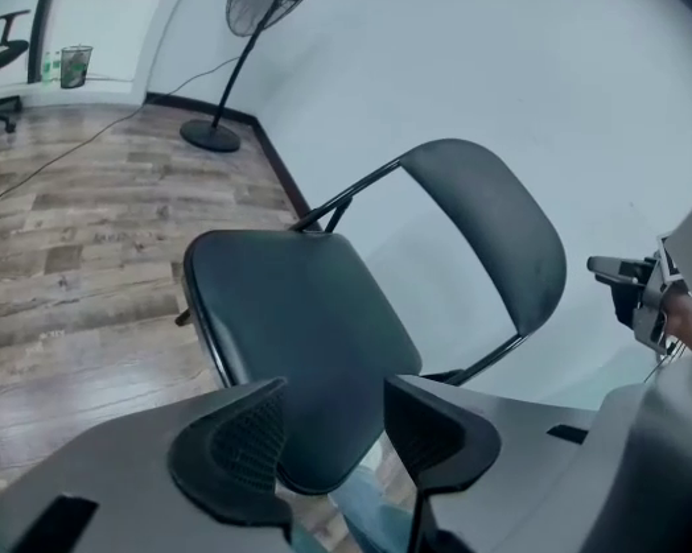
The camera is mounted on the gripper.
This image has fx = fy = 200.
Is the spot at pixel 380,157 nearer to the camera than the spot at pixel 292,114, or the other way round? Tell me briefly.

Should be the spot at pixel 380,157.

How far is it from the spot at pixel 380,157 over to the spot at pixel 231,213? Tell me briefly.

~70.2 centimetres

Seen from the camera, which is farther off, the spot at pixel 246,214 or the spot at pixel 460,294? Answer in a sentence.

The spot at pixel 246,214 is deeper.

